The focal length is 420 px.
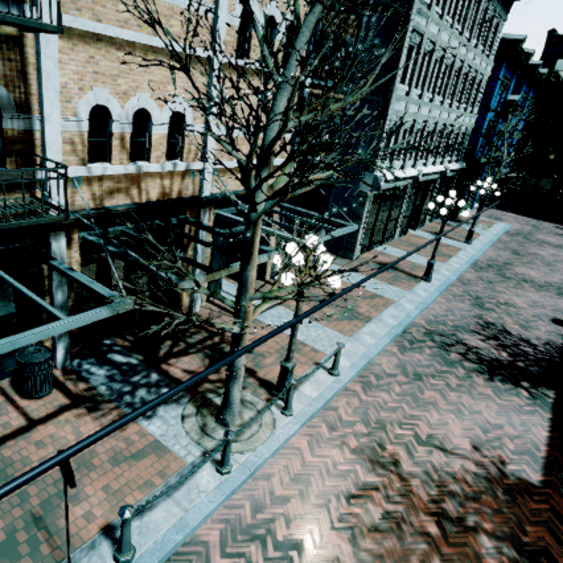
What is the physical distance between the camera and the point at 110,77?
7.73 m

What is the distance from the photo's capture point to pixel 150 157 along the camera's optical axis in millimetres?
9174

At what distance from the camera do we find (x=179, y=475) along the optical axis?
23.0 ft

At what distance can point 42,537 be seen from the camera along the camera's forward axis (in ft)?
18.8

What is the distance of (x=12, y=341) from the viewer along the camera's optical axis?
4864mm

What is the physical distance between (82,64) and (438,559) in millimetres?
10012

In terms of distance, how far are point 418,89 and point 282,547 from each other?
58.7 ft

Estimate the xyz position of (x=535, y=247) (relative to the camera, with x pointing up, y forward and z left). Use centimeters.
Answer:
(206, 2633, -1521)

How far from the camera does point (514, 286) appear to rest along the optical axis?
1911cm

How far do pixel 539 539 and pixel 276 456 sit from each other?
14.7 ft

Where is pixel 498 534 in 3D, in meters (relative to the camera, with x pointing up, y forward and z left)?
(-4.15, 7.28, -3.55)

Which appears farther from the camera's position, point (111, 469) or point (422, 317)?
point (422, 317)

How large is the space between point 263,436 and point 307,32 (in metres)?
6.83

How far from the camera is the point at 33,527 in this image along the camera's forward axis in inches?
229

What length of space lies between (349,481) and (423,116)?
16.9 meters

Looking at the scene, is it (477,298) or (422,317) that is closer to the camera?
(422,317)

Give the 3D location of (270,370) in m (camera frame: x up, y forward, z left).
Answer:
(-2.12, 10.14, 0.30)

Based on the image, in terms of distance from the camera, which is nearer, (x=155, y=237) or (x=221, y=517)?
(x=221, y=517)

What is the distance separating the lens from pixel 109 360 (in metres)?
9.43

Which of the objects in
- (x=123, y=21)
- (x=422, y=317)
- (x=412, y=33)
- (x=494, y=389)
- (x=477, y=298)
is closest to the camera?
(x=123, y=21)

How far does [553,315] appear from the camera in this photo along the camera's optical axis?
16.7 meters

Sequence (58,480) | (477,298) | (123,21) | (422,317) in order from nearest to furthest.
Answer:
(58,480) < (123,21) < (422,317) < (477,298)

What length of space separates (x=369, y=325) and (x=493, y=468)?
522cm
